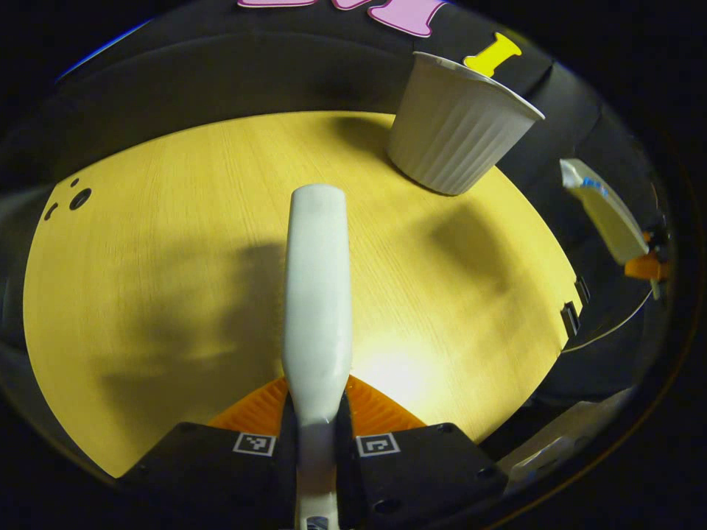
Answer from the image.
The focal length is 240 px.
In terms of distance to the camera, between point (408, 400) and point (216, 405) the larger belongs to point (408, 400).
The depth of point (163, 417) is 12.8 centimetres.
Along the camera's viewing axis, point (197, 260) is 20.7 centimetres out.
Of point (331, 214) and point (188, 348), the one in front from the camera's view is point (331, 214).
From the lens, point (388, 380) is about 21.1 centimetres away.
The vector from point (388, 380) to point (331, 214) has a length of 19.0 centimetres.
